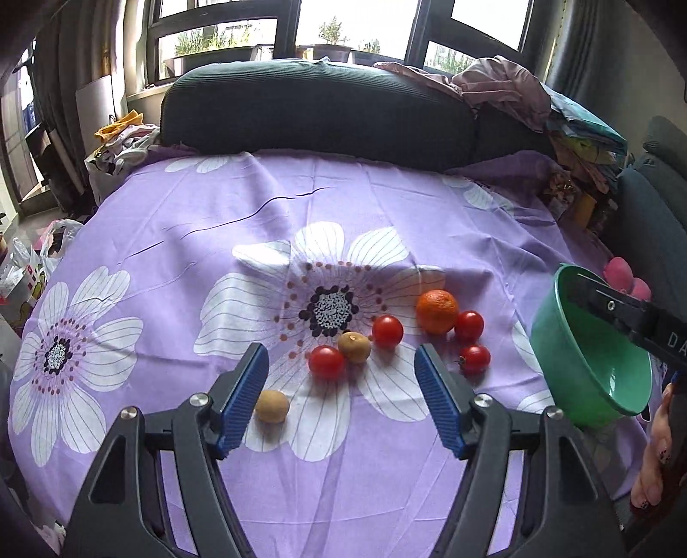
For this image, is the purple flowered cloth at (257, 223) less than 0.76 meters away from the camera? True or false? true
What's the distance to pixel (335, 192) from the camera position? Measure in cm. Its depth is about 38.0 centimeters.
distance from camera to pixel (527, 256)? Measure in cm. Looks like 33.3 centimeters.
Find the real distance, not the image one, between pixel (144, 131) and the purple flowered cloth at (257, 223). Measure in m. Roughly 0.527 meters in a straight line.
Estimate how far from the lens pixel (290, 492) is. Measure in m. 0.130 meters.
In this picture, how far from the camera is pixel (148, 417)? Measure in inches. About 2.5 inches.
